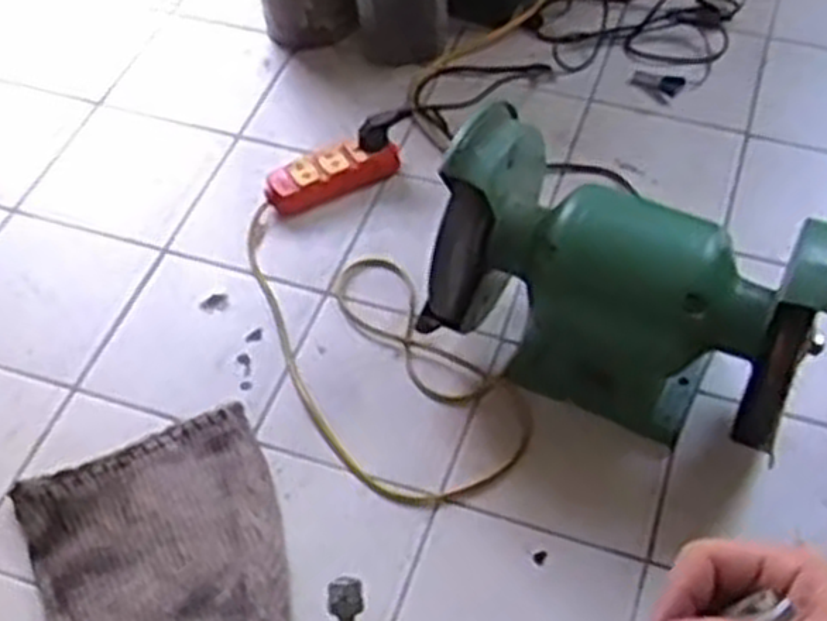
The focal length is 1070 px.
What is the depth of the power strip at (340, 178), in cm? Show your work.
Edges: (266, 200), (399, 148)
Actual span: about 16.7 cm
Apparent span = sqrt((399 - 266)^2 + (200 - 148)^2) = 143 px
Distance from the camera = focal length * actual span / apparent span = 1070 * 16.7 / 143 = 125.0 cm
